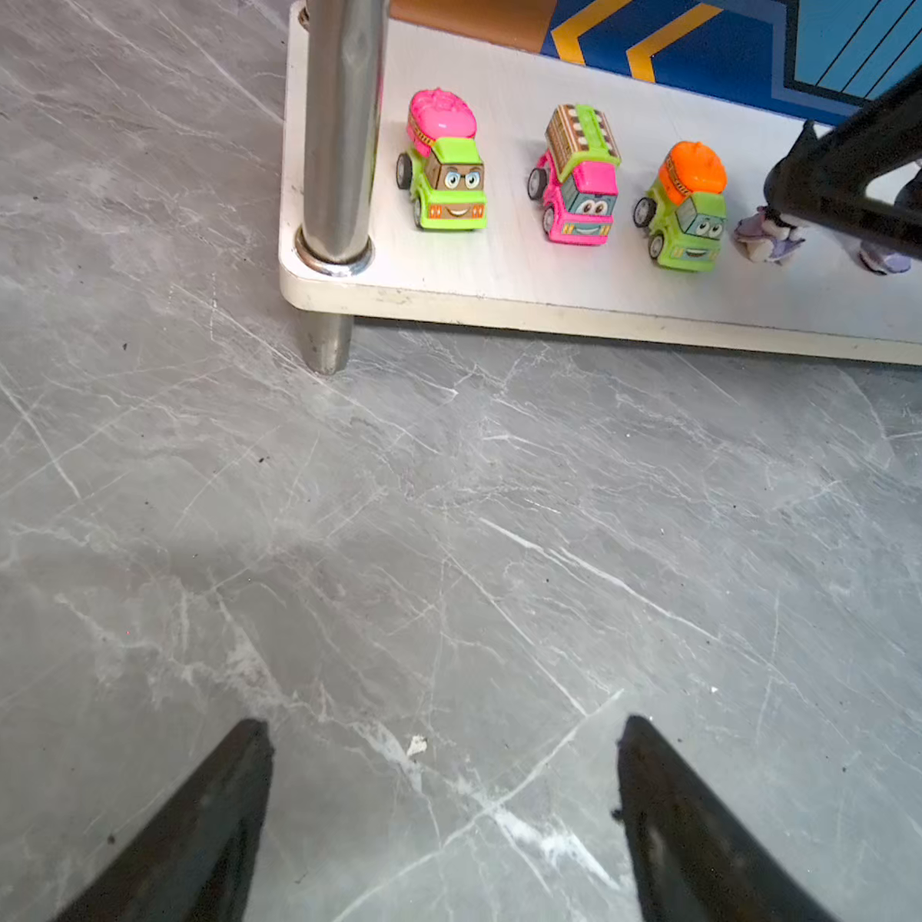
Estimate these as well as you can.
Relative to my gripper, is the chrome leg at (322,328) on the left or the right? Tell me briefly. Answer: left
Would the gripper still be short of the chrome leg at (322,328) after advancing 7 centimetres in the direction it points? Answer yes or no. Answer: Yes
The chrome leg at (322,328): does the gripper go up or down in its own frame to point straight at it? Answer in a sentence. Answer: In gripper coordinates, the vertical direction toward the chrome leg at (322,328) is up.
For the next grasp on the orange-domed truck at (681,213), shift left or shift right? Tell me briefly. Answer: Easy: right.
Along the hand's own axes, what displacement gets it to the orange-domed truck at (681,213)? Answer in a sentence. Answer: Move 11.0 centimetres to the right, 7.3 centimetres up and 20.1 centimetres forward.
